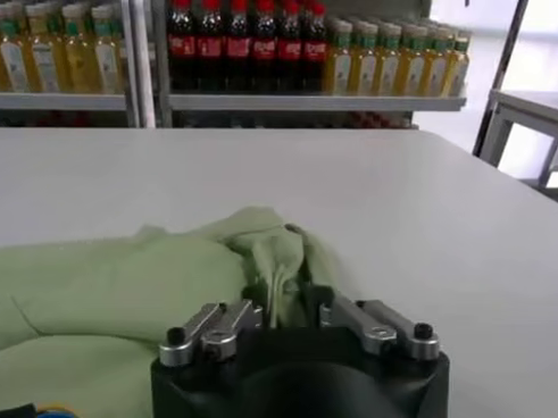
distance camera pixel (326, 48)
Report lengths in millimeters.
1052
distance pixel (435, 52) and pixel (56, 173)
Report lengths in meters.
1.068
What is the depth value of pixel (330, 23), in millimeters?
1043
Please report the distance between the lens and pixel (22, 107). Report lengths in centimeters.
93.2
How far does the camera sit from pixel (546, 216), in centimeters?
36.0
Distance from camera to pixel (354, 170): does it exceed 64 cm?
Nope.
